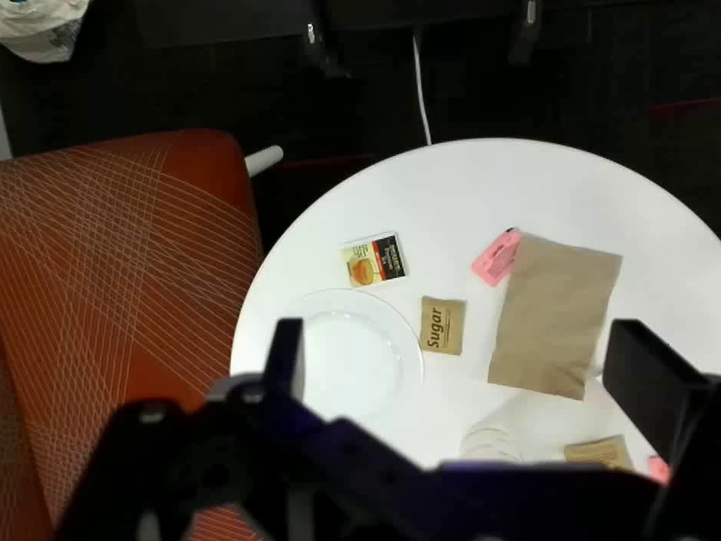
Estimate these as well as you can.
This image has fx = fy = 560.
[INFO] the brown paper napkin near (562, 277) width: 106 mm
